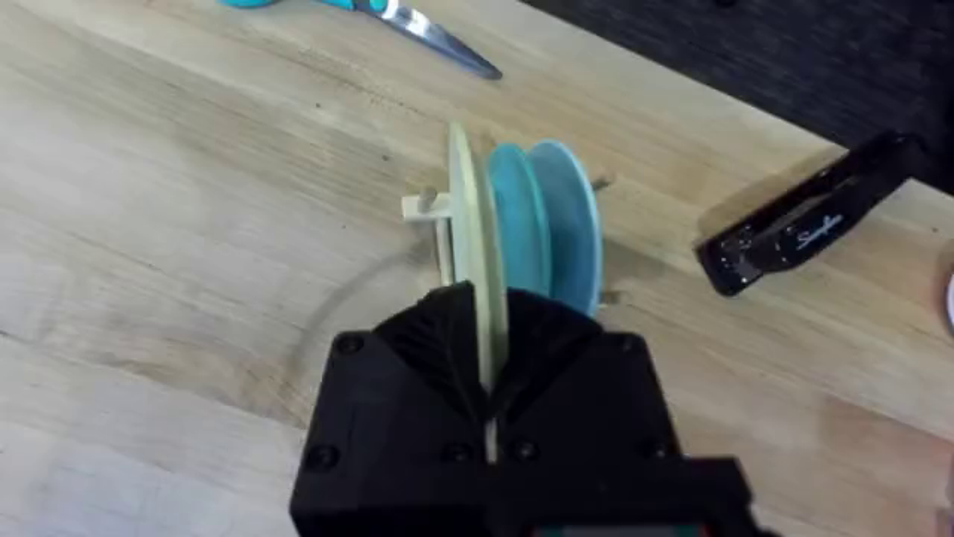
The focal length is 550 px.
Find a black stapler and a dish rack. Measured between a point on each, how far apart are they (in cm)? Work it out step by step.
Black stapler: at (805, 233), depth: about 32.9 cm
Dish rack: at (425, 206), depth: about 33.6 cm
Difference across the image: about 23.1 cm
Depth difference = 33.6 - 32.9 = 0.7 cm
Distance = sqrt(difference across the image^2 + depth difference^2) = sqrt(23.1^2 + 0.7^2) = 23.1 cm
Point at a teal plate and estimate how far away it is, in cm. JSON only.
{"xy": [520, 224], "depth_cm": 26.6}
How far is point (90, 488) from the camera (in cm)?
31.4
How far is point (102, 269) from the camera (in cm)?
32.3
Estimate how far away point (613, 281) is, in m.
0.374
